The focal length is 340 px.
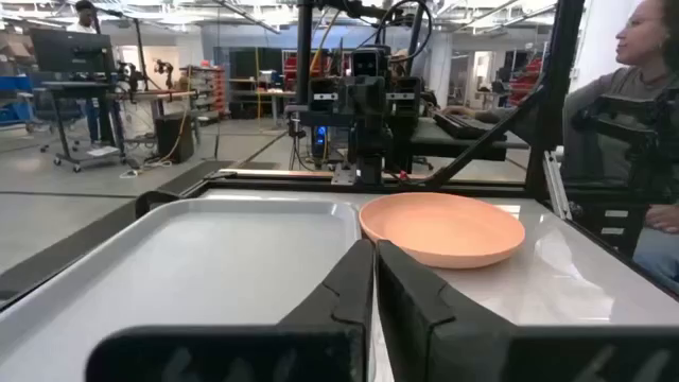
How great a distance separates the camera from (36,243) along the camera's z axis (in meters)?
2.065

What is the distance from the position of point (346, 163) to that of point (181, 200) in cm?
38.4

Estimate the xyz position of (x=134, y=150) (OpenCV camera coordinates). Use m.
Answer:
(-2.371, -0.499, 3.882)

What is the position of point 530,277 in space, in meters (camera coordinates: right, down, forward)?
(0.246, 0.109, 0.445)

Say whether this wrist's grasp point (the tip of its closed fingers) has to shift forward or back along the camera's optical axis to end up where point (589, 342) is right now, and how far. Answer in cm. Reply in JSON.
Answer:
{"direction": "back", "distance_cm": 7.5}

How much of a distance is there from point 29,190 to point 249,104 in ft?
9.275

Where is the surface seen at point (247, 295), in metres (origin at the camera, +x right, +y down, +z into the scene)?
(-0.111, 0.119, 0.403)

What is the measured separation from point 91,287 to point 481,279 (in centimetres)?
48.0

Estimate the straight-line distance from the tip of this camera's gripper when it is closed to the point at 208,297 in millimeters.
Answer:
343

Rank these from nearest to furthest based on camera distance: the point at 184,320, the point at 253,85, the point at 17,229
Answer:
1. the point at 184,320
2. the point at 17,229
3. the point at 253,85

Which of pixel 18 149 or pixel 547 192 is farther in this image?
pixel 18 149

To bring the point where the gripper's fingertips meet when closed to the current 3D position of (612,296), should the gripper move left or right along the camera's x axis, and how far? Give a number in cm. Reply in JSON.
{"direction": "right", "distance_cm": 31.4}

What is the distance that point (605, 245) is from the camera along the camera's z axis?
1.734 feet

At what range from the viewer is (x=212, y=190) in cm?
74.8

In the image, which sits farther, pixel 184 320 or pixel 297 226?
pixel 297 226

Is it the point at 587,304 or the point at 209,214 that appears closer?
the point at 587,304

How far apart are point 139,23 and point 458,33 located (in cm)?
420.0

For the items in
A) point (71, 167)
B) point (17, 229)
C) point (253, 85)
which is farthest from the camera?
point (253, 85)

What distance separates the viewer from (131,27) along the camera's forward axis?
460.0 cm

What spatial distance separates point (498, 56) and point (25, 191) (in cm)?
525.4

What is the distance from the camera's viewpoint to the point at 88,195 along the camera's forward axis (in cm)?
278.8

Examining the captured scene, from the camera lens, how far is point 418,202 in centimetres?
64.4

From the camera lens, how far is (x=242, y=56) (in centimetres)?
483.3

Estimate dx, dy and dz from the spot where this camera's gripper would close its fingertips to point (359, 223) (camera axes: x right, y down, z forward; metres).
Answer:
(0.017, 0.029, 0.451)

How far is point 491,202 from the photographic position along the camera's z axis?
27.80 inches

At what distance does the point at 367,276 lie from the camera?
0.078 meters

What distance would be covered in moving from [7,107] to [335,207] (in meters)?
4.956
